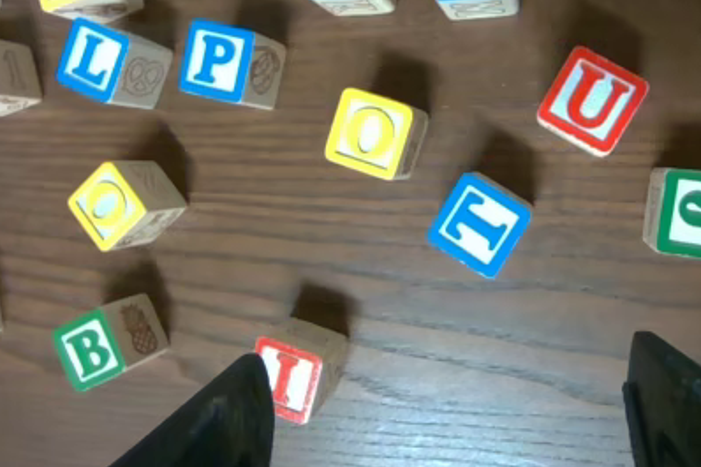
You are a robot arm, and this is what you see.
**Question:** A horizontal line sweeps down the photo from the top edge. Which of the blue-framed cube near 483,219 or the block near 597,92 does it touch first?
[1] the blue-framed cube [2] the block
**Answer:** 2

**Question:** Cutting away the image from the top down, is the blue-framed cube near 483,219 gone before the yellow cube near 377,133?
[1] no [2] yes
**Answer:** 1

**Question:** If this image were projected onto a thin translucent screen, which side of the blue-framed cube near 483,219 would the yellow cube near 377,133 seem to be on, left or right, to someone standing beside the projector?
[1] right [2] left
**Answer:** 2

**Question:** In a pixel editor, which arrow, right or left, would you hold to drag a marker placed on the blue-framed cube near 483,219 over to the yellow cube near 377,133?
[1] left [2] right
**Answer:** 1

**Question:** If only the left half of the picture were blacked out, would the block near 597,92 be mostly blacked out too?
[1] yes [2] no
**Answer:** 2

